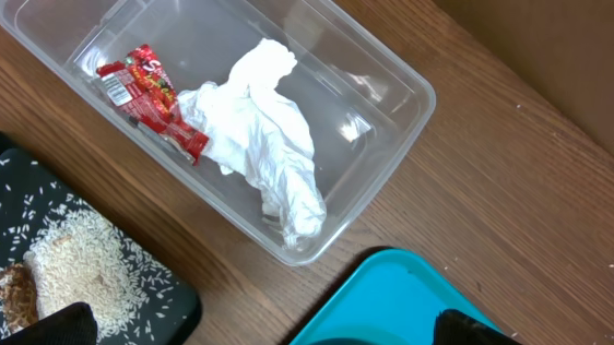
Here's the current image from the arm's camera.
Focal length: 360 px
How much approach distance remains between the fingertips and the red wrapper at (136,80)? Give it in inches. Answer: 11.6 in
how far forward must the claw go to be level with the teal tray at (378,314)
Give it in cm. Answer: 20.9 cm
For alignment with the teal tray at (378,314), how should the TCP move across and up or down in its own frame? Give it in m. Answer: right by 0.117 m, down by 0.201 m
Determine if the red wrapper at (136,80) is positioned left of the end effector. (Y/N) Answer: Y
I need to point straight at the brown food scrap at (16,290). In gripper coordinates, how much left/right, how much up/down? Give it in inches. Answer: left by 9.1 in, down by 5.8 in
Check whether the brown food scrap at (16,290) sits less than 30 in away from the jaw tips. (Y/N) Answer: Y
